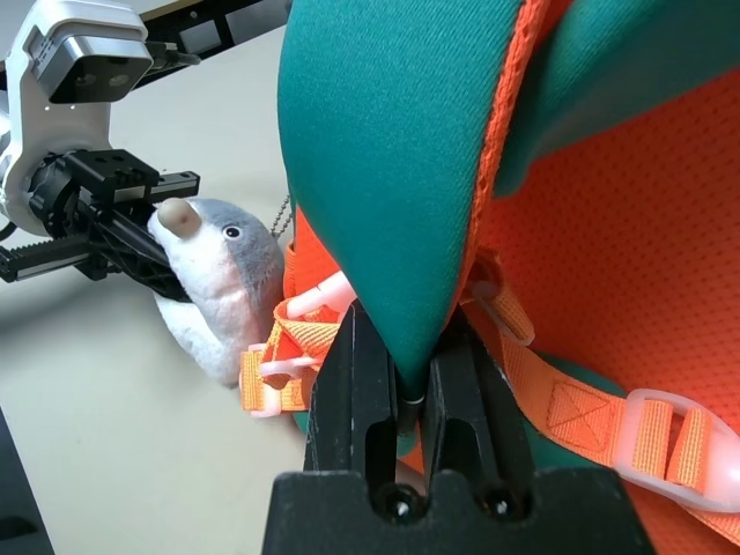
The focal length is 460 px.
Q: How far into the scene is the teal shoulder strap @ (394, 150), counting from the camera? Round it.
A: 3 inches
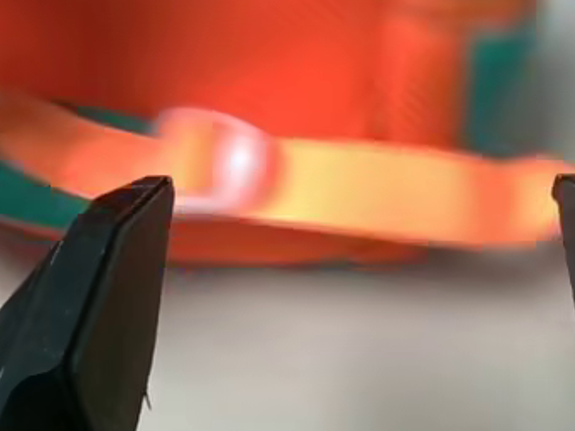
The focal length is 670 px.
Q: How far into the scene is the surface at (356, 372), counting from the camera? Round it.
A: 9 inches
